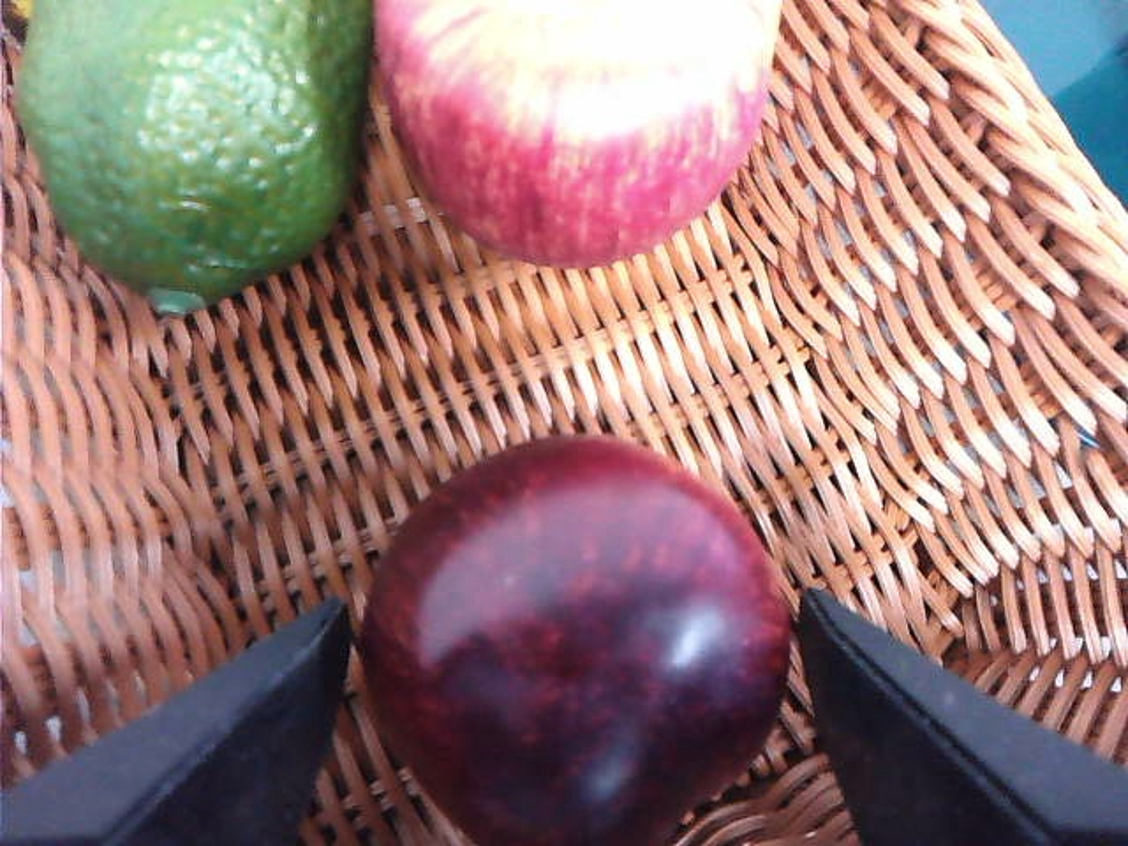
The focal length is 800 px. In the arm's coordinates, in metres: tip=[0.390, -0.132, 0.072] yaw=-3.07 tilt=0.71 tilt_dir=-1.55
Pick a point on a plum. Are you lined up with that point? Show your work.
Plum: at (575, 645)
Where the gripper would land if lowered straight down: (583, 616)
Offset right in the image ~ -0.001 m
Offset up in the image ~ -0.007 m
Image right, in the arm's axes = (cos(yaw), sin(yaw)) = (cos(-3.07), sin(-3.07)) = (-0.997, -0.072)
Image up, in the arm's axes = (-sin(yaw), cos(yaw)) = (0.072, -0.997)
Move = offset right * image right + offset up * image up = -0.001 * (-0.997, -0.072) + (-0.007) * (0.072, -0.997) = (0.000, 0.007) m
Target = tip + move = (0.390, -0.132) + (0.000, 0.007) = (0.390, -0.125) m
Length of the move = sqrt(0.000**2 + 0.007**2) = 0.007 m
Lined up (within 0.02 m)? 0.007 < 0.02, so yes
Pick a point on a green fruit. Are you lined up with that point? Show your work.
Green fruit: at (185, 134)
Where the gripper would land if lowered straight down: (583, 616)
Offset right in the image ~ -0.062 m
Offset up in the image ~ 0.072 m
Image right, in the arm's axes = (cos(yaw), sin(yaw)) = (cos(-3.07), sin(-3.07)) = (-0.997, -0.072)
Image up, in the arm's axes = (-sin(yaw), cos(yaw)) = (0.072, -0.997)
Move = offset right * image right + offset up * image up = -0.062 * (-0.997, -0.072) + 0.072 * (0.072, -0.997) = (0.067, -0.067) m
Target = tip + move = (0.390, -0.132) + (0.067, -0.067) = (0.457, -0.199) m
Length of the move = sqrt(0.067**2 + (-0.067)**2) = 0.095 m
Lined up (within 0.02 m)? 0.095 >= 0.02, so no
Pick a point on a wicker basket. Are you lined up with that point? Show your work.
Wicker basket: at (846, 355)
Where the gripper would land if lowered straight down: (583, 616)
Offset right in the image ~ 0.058 m
Offset up in the image ~ 0.057 m
Image right, in the arm's axes = (cos(yaw), sin(yaw)) = (cos(-3.07), sin(-3.07)) = (-0.997, -0.072)
Image up, in the arm's axes = (-sin(yaw), cos(yaw)) = (0.072, -0.997)
Move = offset right * image right + offset up * image up = 0.058 * (-0.997, -0.072) + 0.057 * (0.072, -0.997) = (-0.054, -0.061) m
Target = tip + move = (0.390, -0.132) + (-0.054, -0.061) = (0.336, -0.193) m
Length of the move = sqrt((-0.054)**2 + (-0.061)**2) = 0.081 m
Lined up (within 0.02 m)? 0.081 >= 0.02, so no
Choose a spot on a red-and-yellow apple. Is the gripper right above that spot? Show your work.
Red-and-yellow apple: at (564, 122)
Where the gripper would land if lowered straight down: (583, 616)
Offset right in the image ~ -0.002 m
Offset up in the image ~ 0.066 m
Image right, in the arm's axes = (cos(yaw), sin(yaw)) = (cos(-3.07), sin(-3.07)) = (-0.997, -0.072)
Image up, in the arm's axes = (-sin(yaw), cos(yaw)) = (0.072, -0.997)
Move = offset right * image right + offset up * image up = -0.002 * (-0.997, -0.072) + 0.066 * (0.072, -0.997) = (0.007, -0.066) m
Target = tip + move = (0.390, -0.132) + (0.007, -0.066) = (0.397, -0.198) m
Length of the move = sqrt(0.007**2 + (-0.066)**2) = 0.066 m
Lined up (within 0.02 m)? 0.066 >= 0.02, so no
